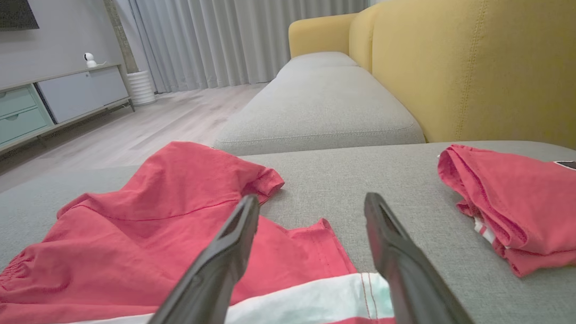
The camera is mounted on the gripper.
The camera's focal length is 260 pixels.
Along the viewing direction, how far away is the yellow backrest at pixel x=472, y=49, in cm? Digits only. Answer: 49
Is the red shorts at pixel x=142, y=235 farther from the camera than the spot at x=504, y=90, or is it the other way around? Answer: spot at x=504, y=90
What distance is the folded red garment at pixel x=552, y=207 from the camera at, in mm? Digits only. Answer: 198
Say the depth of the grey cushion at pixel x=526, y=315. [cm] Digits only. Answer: 15
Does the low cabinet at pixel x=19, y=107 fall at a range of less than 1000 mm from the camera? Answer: no
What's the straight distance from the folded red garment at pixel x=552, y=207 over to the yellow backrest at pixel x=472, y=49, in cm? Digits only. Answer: 41
